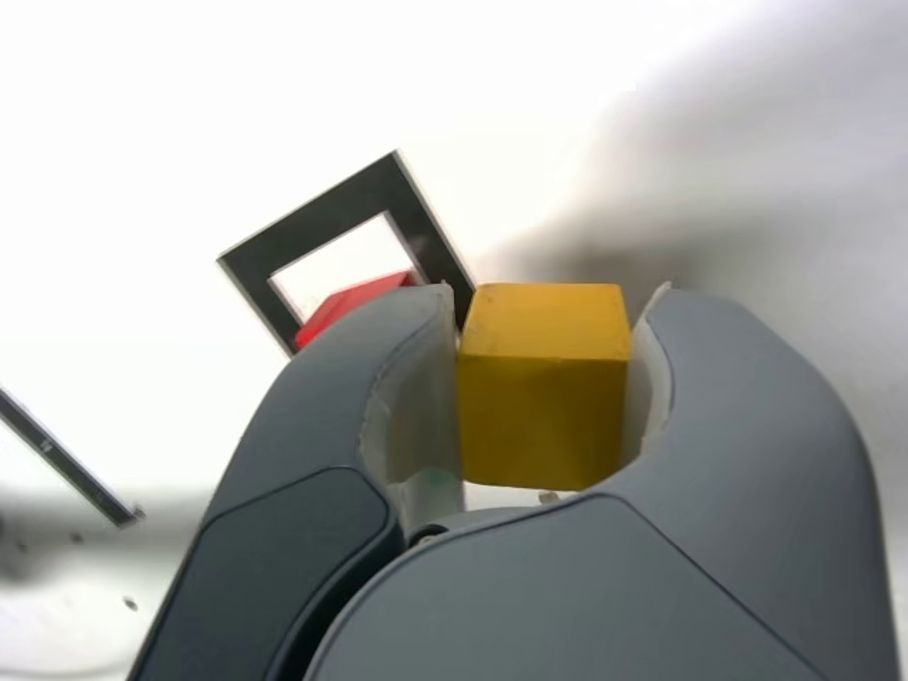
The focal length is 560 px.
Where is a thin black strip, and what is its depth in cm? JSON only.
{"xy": [20, 422], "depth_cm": 31.6}
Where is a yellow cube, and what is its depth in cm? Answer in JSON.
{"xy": [544, 358], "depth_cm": 12.1}
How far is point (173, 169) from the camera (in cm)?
22.7
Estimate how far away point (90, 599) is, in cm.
39.9
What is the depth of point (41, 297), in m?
0.270
